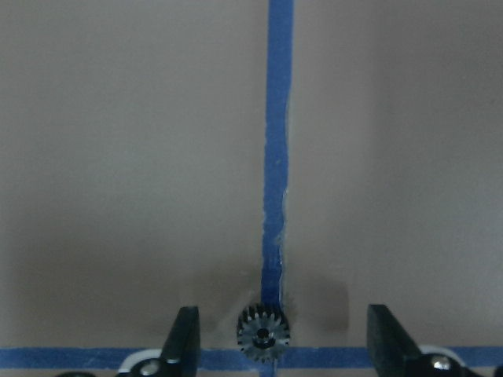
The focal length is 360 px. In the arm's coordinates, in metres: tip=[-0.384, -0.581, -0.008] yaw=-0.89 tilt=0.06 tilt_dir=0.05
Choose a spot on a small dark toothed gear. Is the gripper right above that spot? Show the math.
Small dark toothed gear: at (262, 325)
Spot straight below the gripper: (281, 320)
Error right in the image ≈ -0.009 m
Error up in the image ≈ 0.002 m
Image right, in the arm's axes = (cos(yaw), sin(yaw)) = (cos(-0.89), sin(-0.89)) = (0.629, -0.777)
Image up, in the arm's axes = (-sin(yaw), cos(yaw)) = (0.777, 0.629)
Move = error right * image right + error up * image up = -0.009 * (0.629, -0.777) + 0.002 * (0.777, 0.629) = (-0.004, 0.008) m
Target = tip + move = (-0.384, -0.581) + (-0.004, 0.008) = (-0.388, -0.573) m
Length of the move = sqrt((-0.004)^2 + 0.008^2) = 0.009 m
Lined up (within 0.02 m)? 0.009 < 0.02, so yes
